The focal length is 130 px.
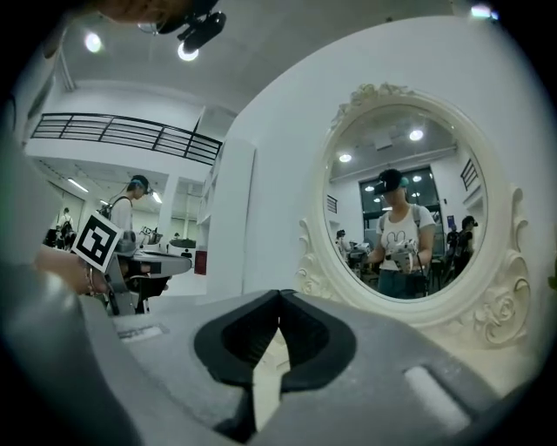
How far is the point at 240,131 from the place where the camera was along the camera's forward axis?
167.1 cm

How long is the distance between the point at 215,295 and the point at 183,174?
278.3 cm

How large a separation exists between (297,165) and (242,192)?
1.613ft

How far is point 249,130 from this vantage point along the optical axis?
1349 millimetres

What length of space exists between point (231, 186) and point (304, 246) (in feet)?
2.27

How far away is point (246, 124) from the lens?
1531 mm

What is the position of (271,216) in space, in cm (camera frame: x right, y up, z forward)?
(-4.2, 3.6, 69.2)

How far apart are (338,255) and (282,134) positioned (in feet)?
2.57

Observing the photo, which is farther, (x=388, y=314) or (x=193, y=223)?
(x=193, y=223)

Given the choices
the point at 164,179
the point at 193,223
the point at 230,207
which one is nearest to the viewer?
the point at 230,207

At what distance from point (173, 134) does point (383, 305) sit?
4.24 m

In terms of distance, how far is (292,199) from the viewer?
580 millimetres

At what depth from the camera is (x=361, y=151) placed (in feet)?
1.22

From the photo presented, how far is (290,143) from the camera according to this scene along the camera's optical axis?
2.170ft

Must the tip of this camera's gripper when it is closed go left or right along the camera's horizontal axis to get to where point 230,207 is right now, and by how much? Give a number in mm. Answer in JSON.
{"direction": "left", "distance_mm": 330}

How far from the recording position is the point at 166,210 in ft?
6.95

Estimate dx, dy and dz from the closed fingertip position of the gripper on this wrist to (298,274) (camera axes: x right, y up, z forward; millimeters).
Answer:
(74, -128, 335)

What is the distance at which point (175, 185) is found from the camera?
7.382 feet

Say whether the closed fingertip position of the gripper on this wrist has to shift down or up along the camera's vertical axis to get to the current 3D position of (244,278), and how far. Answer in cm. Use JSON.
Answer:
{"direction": "down", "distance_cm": 31.6}

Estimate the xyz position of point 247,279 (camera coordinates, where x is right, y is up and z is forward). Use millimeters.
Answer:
(-209, -362, 800)

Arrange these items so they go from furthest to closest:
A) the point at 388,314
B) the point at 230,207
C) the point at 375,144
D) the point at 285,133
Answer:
the point at 230,207 → the point at 285,133 → the point at 375,144 → the point at 388,314

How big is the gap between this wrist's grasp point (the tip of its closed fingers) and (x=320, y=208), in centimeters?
36.6

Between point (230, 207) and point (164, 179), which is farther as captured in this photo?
point (164, 179)

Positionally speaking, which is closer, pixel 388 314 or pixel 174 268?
pixel 174 268

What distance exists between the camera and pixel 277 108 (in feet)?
2.92

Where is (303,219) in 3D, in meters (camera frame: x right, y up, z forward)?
(0.081, 0.012, 0.451)

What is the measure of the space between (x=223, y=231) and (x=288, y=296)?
804 millimetres
